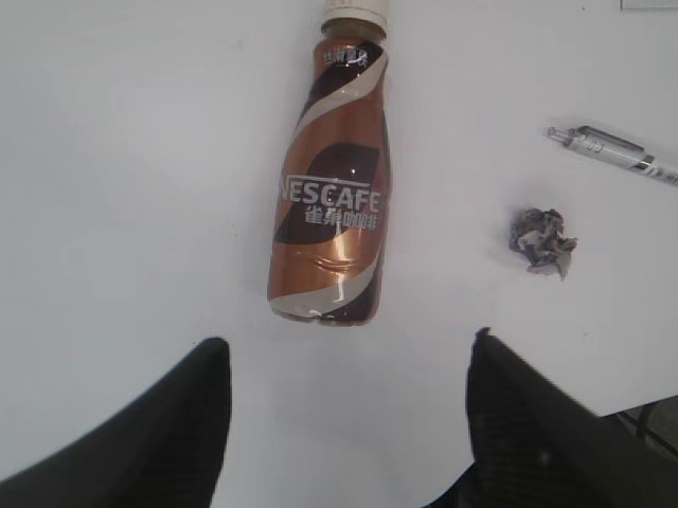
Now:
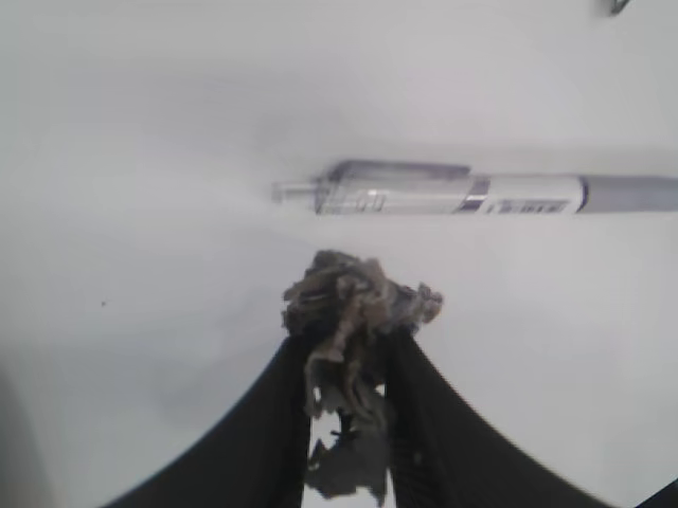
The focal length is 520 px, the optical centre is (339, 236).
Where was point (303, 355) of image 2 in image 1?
on the gripper
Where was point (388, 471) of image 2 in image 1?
on the gripper
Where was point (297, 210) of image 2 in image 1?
[552, 143]
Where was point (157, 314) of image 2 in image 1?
[470, 173]
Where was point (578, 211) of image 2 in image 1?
out of view
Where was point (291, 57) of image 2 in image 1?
[574, 70]
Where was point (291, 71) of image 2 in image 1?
[572, 76]
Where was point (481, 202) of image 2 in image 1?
[647, 166]
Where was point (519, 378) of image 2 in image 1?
[637, 278]
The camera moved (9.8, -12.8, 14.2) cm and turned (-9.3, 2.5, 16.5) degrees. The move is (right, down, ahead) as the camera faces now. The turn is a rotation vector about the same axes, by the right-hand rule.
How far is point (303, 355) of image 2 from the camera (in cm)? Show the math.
In image 1: it moves with the camera, so can't triangulate
Depth by eye ~ 10.6 cm
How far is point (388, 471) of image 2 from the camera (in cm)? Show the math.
In image 1: it moves with the camera, so can't triangulate
Depth by eye ~ 10.6 cm
